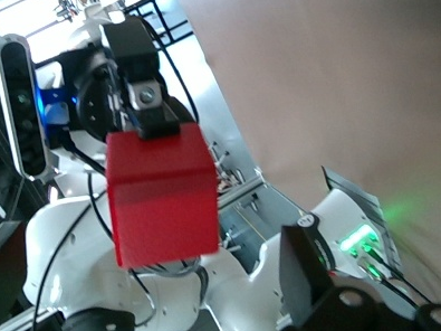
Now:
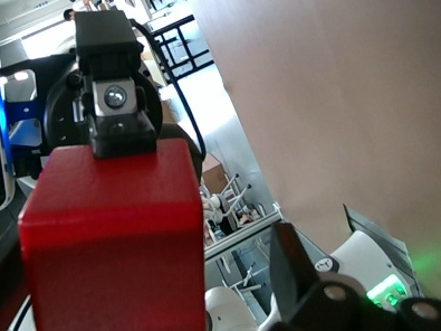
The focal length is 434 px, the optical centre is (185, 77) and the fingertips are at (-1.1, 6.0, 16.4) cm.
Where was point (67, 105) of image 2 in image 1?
[96, 93]
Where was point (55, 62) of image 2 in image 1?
[76, 56]
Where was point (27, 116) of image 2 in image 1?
[56, 100]
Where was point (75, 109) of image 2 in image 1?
[111, 100]
